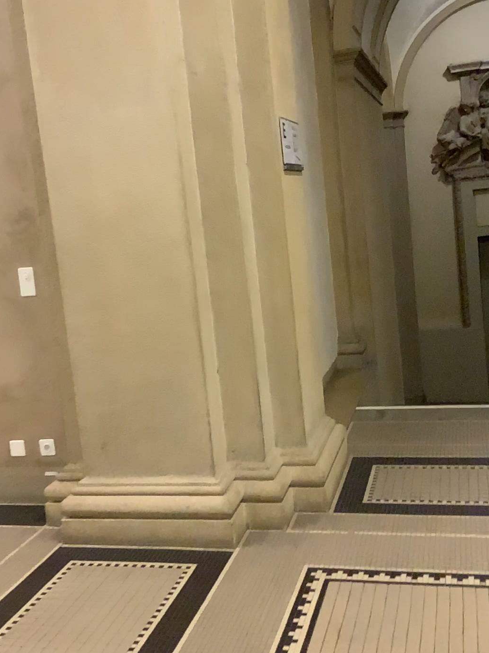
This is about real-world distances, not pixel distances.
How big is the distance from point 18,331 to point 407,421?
2.41 metres

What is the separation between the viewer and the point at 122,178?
3.22m

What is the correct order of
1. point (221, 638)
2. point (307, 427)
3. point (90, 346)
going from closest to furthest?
1. point (221, 638)
2. point (90, 346)
3. point (307, 427)

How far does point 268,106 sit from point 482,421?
2397 mm

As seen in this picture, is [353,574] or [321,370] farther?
[321,370]

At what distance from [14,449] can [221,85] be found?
2.17 meters

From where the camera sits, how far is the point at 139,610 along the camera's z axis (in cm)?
284

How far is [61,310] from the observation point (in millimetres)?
3610

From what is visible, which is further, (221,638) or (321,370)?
(321,370)

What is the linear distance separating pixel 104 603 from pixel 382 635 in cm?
105

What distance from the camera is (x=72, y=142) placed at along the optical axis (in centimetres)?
326

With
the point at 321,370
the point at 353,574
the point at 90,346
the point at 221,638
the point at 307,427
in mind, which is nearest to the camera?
the point at 221,638

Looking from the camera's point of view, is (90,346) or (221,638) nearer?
(221,638)

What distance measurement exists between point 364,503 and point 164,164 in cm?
180

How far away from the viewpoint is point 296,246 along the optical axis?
11.9ft

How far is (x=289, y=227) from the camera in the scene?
352cm

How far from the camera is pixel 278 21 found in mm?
3436

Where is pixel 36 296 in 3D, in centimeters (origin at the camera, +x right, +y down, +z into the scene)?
(-106, -16, 387)

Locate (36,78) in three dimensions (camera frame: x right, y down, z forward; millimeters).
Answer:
(-902, -1073, 3236)

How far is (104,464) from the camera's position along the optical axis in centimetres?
348

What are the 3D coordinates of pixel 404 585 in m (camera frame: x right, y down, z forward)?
(0.58, 0.94, 2.82)

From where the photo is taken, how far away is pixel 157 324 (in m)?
3.30

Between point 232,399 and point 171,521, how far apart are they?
590mm
